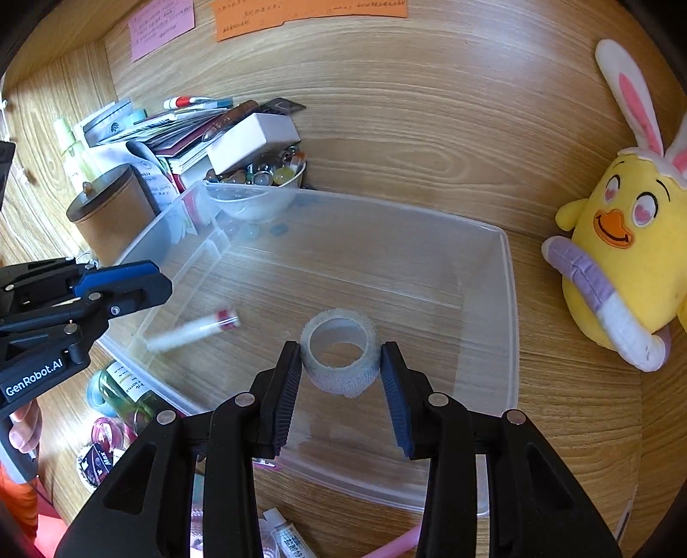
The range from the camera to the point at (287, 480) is 12.7 cm.
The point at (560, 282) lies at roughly 20.4 cm from the camera.
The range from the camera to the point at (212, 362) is 18.1 cm.
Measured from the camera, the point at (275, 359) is 18.1 cm away.
